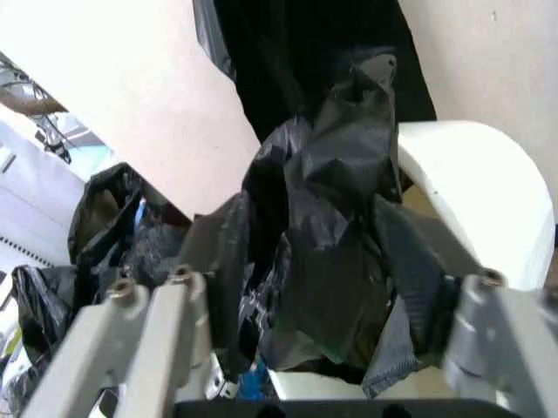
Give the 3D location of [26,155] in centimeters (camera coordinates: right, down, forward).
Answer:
(-97.2, -17.0, 110.5)

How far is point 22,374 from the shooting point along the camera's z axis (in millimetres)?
959

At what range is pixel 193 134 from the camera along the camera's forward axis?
614mm

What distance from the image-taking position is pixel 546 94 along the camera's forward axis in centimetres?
38.7

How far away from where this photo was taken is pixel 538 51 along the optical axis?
13.97 inches

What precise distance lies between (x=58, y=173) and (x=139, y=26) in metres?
1.020

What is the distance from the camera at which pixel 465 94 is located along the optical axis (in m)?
0.416

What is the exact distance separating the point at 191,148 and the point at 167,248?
0.291 metres

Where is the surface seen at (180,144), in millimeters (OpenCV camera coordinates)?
(-214, -118, 647)

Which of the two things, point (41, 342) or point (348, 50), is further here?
point (41, 342)

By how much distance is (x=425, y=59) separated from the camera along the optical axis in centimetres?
39.5

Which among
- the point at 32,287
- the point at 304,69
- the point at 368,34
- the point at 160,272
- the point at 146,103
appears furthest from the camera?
the point at 32,287

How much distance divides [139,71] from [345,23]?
1.285 ft

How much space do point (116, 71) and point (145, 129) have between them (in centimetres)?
11.5

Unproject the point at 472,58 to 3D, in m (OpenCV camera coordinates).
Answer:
(0.269, -0.158, 0.381)

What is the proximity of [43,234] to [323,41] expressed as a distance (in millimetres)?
1260

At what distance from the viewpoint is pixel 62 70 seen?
58.0 centimetres

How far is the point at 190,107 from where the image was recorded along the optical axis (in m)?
0.563

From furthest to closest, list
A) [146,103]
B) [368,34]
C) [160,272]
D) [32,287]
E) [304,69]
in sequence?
1. [32,287]
2. [160,272]
3. [146,103]
4. [304,69]
5. [368,34]

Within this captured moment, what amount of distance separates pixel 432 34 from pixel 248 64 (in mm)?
246

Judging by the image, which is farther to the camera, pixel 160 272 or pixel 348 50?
pixel 160 272

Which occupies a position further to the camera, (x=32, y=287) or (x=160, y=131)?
(x=32, y=287)

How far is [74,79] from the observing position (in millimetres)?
588
